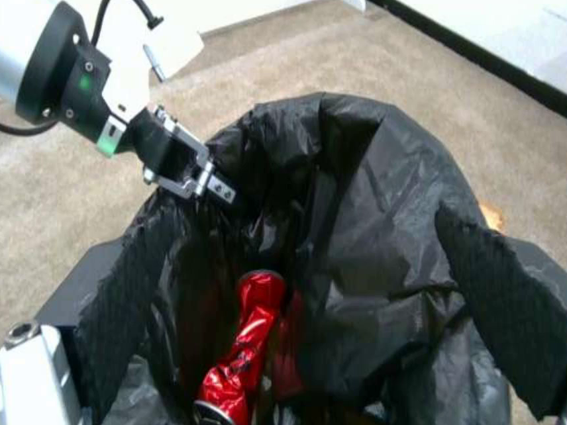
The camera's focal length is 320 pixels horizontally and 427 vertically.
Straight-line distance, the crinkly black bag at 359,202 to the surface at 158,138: 14.7 cm.
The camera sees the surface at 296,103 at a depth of 26.3 cm.
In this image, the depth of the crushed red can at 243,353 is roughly 27.4 cm.
